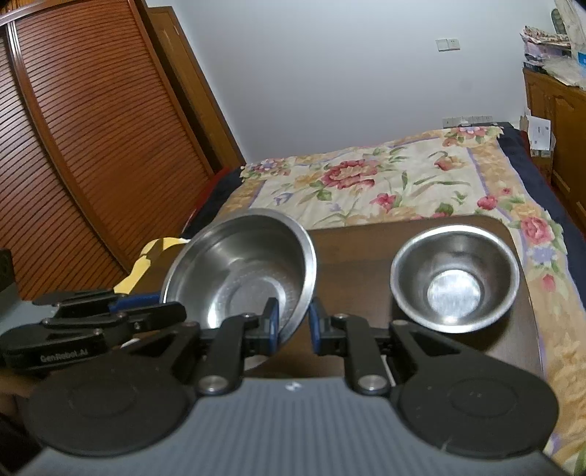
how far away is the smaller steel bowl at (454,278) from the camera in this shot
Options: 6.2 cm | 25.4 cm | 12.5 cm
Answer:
25.4 cm
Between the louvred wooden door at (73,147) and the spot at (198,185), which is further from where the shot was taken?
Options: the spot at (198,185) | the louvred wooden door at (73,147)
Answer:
the spot at (198,185)
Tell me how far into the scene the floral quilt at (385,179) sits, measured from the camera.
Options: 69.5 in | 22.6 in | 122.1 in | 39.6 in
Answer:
39.6 in
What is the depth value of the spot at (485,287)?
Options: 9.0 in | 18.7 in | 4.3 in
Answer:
9.0 in
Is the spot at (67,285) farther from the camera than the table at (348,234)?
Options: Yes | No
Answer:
Yes
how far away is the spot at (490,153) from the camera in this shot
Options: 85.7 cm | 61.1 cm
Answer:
85.7 cm
